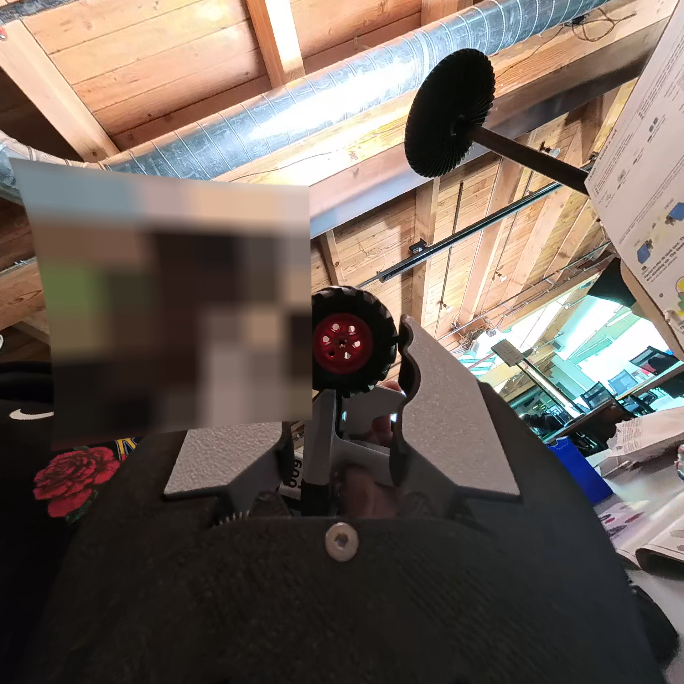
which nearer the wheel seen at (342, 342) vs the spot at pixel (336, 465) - The wheel seen at (342, 342).
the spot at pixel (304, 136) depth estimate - 5.3 ft.
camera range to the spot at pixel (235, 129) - 4.7 ft.
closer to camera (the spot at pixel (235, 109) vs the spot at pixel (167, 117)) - The spot at pixel (235, 109).
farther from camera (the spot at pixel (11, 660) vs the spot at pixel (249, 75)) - The spot at pixel (249, 75).
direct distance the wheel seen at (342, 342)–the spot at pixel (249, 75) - 8.5 ft.
